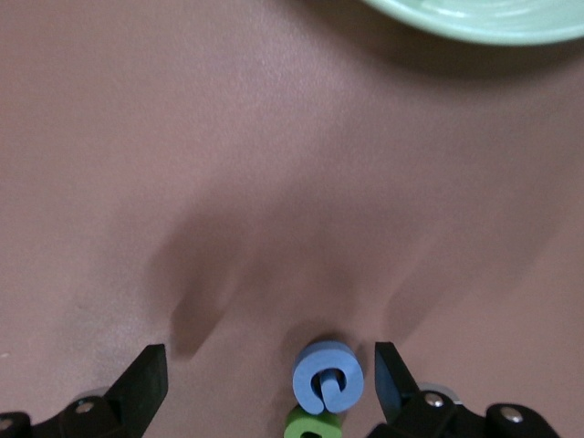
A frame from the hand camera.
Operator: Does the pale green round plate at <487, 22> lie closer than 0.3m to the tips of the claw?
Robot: yes
